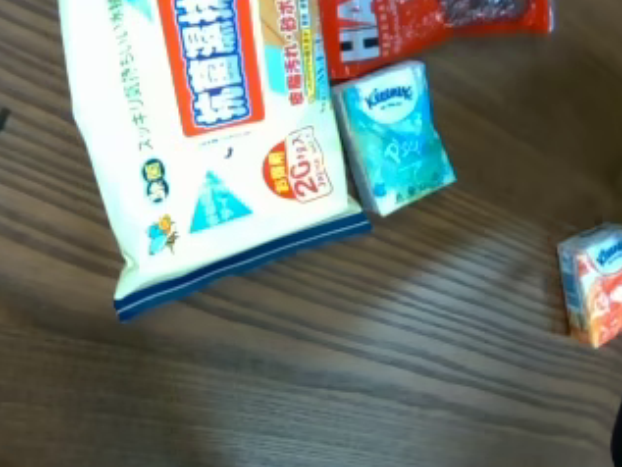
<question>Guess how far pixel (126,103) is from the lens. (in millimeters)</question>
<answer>approx. 272 millimeters</answer>
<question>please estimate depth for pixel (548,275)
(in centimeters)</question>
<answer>approx. 44.6 centimeters</answer>
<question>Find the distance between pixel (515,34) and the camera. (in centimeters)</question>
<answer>approx. 40.0 centimeters</answer>
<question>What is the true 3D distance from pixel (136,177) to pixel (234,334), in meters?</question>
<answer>approx. 0.109 meters</answer>
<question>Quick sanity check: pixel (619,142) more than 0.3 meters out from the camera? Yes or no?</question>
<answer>yes</answer>
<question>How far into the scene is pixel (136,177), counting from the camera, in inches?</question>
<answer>approx. 11.0 inches</answer>
